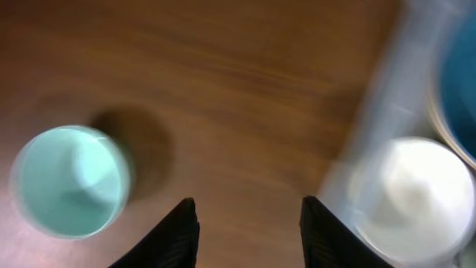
How far to the side of the end effector does the pale green cup lie in centimetres?
22.0 cm left
After going 9.8 cm forward, am I still short of the pale green cup? (yes/no)
Yes
